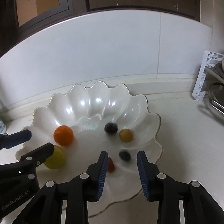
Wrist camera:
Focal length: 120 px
Which is the more distant of the tabletop at (186, 143) and the scalloped white bowl at (90, 98)?
the scalloped white bowl
Tell me the distance from the viewpoint to the white rack at (204, 76). (Unit: cm)
24.2 cm
How about the dull yellow fruit at (126, 135), does it exceed 4.9 cm across? (Y/N)
N
